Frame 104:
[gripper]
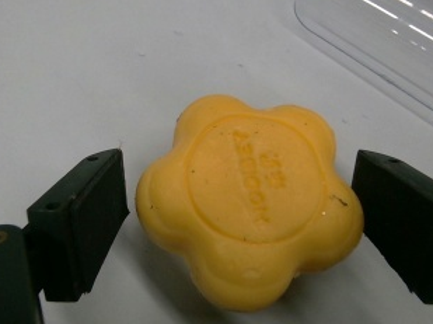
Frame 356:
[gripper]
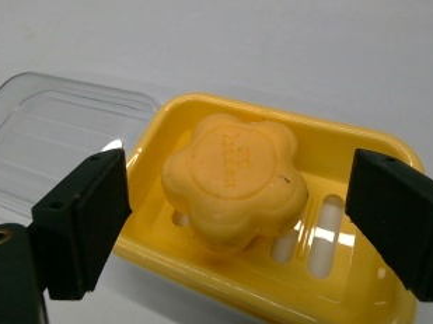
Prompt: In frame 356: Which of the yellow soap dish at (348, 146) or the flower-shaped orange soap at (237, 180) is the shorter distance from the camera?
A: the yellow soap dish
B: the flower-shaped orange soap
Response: B: the flower-shaped orange soap

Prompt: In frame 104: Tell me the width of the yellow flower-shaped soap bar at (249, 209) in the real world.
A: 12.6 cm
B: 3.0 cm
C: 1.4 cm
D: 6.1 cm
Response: D: 6.1 cm

